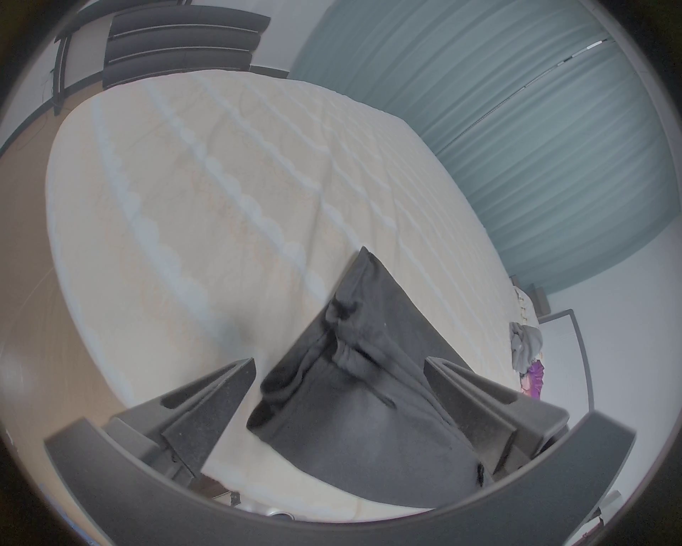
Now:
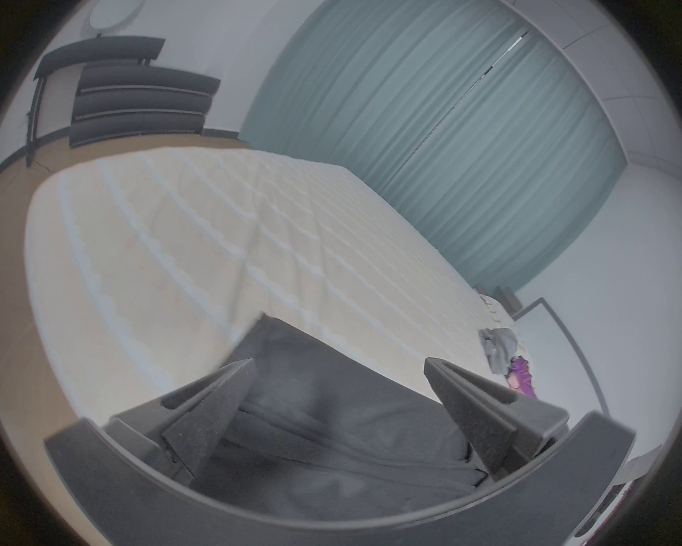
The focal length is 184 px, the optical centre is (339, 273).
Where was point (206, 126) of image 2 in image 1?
[253, 64]
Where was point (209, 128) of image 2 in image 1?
[256, 65]
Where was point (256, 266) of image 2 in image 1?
[332, 204]
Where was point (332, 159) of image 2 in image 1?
[389, 110]
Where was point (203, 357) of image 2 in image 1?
[273, 303]
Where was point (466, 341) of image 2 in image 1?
[499, 329]
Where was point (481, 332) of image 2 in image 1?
[511, 325]
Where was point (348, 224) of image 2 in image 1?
[414, 180]
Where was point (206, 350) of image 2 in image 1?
[278, 295]
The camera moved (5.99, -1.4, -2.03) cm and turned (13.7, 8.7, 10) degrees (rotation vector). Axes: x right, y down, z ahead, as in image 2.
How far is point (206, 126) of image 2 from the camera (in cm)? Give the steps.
In image 1: (253, 64)
Lens distortion: too large to triangulate
Depth by eye ≈ 121.7 cm
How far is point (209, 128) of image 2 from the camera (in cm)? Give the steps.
In image 1: (256, 65)
Lens distortion: too large to triangulate
Depth by eye ≈ 125.8 cm
